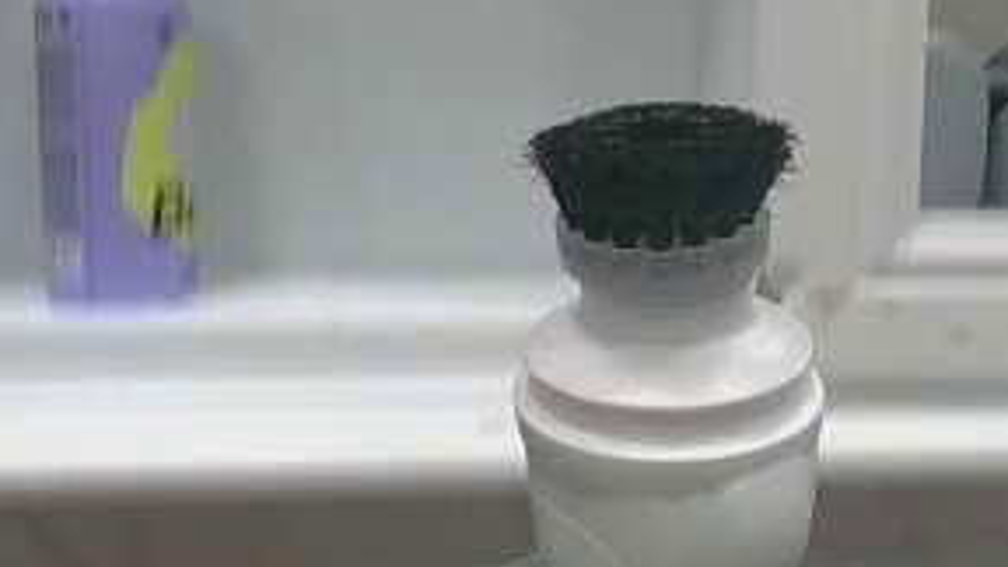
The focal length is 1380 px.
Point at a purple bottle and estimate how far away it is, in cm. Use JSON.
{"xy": [113, 19], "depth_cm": 38.7}
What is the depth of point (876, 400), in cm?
40.1
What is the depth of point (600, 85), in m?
0.471
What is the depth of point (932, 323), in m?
0.398
